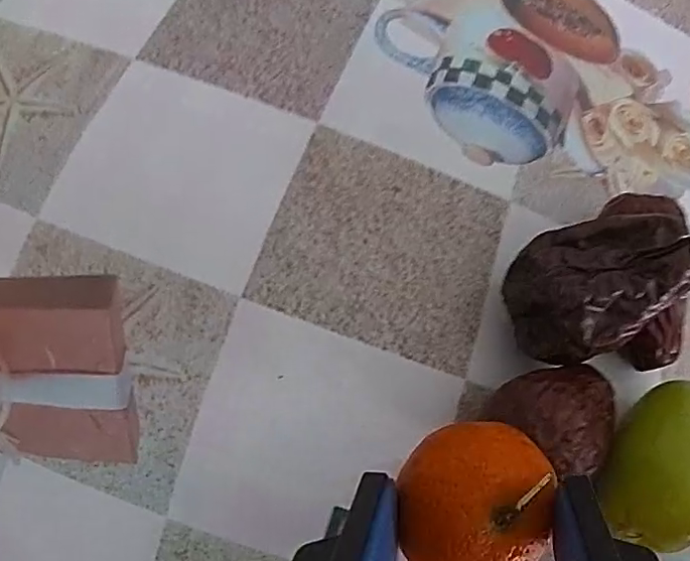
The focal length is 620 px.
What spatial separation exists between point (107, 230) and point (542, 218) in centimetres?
13.0

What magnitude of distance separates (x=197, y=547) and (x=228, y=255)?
7.5 centimetres

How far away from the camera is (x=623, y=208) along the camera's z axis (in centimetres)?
16.6

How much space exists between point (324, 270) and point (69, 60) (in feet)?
0.358

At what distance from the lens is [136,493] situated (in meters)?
0.140

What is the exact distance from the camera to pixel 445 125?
191 millimetres

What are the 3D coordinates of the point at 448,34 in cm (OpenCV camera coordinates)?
(3.3, -8.7, 20.3)

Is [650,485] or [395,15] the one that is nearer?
[650,485]

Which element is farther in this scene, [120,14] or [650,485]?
[120,14]

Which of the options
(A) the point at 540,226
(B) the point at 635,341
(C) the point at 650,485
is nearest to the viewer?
(C) the point at 650,485

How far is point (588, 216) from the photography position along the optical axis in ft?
0.625

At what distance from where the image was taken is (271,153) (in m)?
0.177

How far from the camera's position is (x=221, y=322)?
0.159 m

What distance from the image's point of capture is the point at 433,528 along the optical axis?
108mm

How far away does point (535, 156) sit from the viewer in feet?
0.636

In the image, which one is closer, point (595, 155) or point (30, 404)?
point (30, 404)

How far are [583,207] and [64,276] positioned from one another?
159mm

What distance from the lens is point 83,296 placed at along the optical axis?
0.154m

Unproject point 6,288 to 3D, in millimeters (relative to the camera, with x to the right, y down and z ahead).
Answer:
(-93, 0, 151)

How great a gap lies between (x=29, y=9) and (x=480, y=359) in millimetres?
190

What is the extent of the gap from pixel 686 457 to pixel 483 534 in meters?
0.067

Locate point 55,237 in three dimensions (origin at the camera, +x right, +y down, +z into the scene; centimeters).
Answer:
(-8.0, -1.3, 15.8)

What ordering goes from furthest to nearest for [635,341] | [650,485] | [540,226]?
[540,226] > [635,341] > [650,485]
